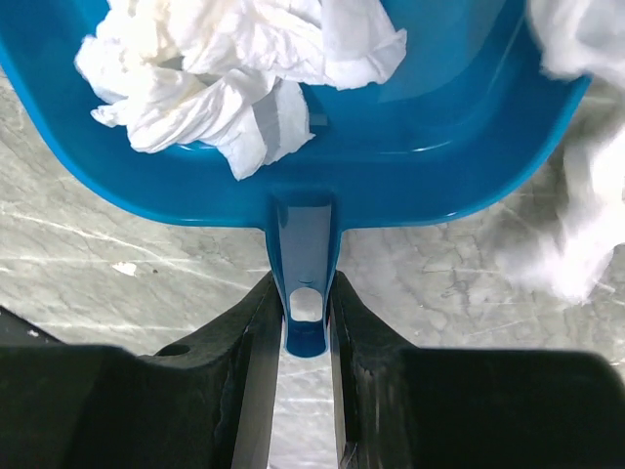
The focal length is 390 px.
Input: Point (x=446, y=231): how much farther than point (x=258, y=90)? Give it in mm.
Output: around 54 millimetres
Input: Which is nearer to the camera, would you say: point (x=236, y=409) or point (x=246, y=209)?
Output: point (x=236, y=409)
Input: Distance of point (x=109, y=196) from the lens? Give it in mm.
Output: around 94 millimetres
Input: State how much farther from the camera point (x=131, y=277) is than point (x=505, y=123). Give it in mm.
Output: around 62 millimetres
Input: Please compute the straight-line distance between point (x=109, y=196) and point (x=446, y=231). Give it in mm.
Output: around 108 millimetres
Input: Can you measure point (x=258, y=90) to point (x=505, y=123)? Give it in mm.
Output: around 62 millimetres
